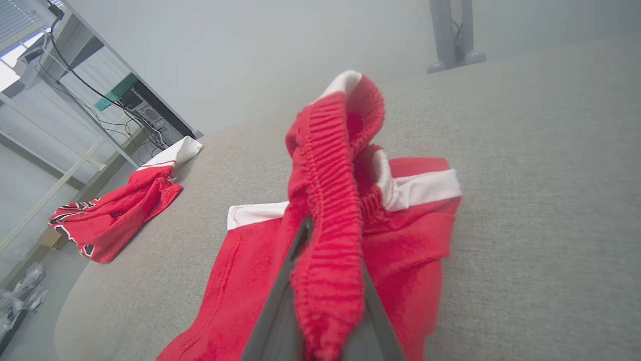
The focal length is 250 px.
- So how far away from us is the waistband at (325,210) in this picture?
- 0.082 meters.
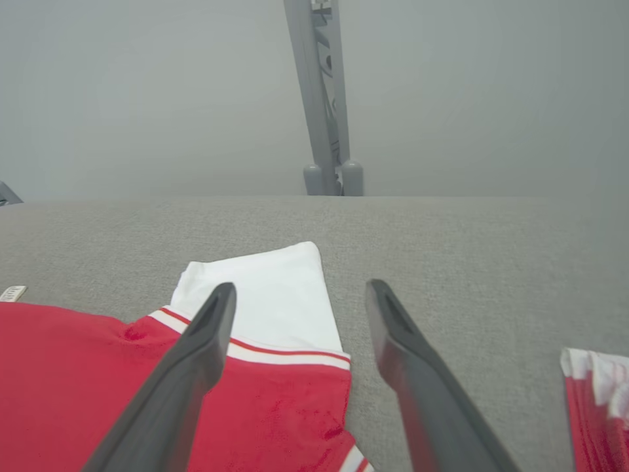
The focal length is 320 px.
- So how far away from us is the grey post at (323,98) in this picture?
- 0.535 meters.
